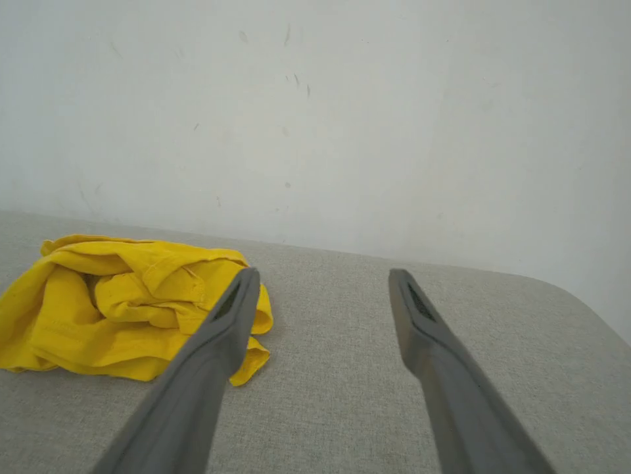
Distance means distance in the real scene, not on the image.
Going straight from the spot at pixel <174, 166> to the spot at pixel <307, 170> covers 23.0 cm.
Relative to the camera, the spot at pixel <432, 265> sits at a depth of 44.0 cm.
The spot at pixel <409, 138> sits 49.3 cm from the camera.
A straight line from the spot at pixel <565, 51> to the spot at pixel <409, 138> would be 23.2 cm long.
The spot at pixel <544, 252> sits 55.9 cm from the camera.
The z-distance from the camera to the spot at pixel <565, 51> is 41.4 cm.
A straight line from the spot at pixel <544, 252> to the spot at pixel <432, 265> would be 27.4 cm long.
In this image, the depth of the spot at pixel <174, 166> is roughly 56.2 cm.
